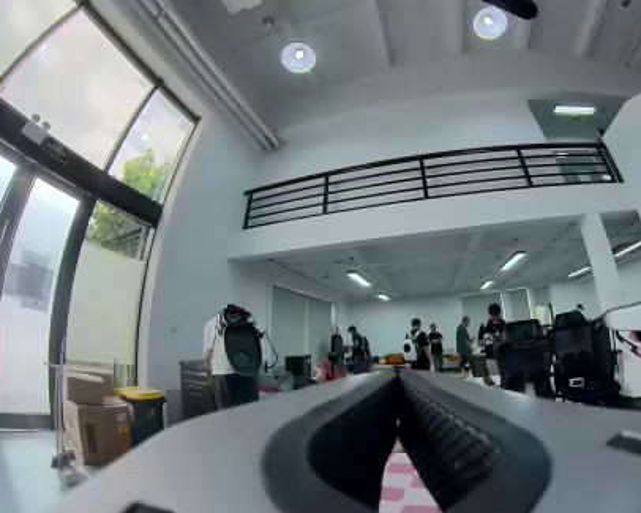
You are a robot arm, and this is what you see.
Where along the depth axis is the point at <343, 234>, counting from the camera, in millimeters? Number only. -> 3176
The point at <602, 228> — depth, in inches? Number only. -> 63.4
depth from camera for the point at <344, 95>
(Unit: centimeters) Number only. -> 416.4
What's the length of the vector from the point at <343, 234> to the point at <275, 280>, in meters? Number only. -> 2.402
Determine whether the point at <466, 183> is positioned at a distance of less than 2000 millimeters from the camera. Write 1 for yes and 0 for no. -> 0
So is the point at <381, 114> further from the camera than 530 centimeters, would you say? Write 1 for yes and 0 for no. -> 0
